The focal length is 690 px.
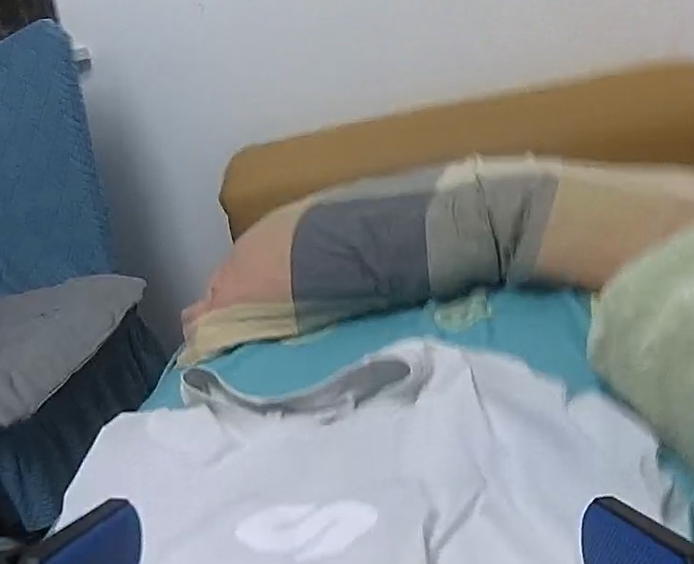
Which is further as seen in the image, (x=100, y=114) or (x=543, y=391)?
(x=100, y=114)

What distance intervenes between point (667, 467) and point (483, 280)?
0.388 m

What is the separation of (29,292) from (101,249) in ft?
0.646

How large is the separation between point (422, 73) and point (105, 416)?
802mm

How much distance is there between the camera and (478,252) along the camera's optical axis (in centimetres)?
79.3

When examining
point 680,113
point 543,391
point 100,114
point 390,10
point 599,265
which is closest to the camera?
point 543,391

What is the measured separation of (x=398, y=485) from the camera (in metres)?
0.495

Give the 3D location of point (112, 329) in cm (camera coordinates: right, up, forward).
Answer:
(-37.8, -7.3, 106.8)

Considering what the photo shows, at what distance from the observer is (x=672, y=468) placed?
44.3 centimetres

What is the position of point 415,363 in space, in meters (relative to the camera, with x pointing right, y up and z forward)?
(0.059, -0.070, 0.596)

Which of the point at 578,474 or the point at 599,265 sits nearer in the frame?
the point at 578,474

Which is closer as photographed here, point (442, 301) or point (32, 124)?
point (442, 301)

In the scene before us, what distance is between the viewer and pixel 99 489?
0.571m

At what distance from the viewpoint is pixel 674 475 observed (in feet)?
1.427

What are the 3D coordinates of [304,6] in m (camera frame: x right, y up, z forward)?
(-0.078, 0.498, 1.175)

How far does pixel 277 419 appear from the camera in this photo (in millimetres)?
634

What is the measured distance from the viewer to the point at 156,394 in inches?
31.44

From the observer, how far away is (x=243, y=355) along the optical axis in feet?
2.632

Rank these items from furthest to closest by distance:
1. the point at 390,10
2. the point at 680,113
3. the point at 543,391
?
the point at 390,10 > the point at 680,113 > the point at 543,391

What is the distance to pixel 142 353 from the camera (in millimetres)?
1215

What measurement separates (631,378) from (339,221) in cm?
45.9

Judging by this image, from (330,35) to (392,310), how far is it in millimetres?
602

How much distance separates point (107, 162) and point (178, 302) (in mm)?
332
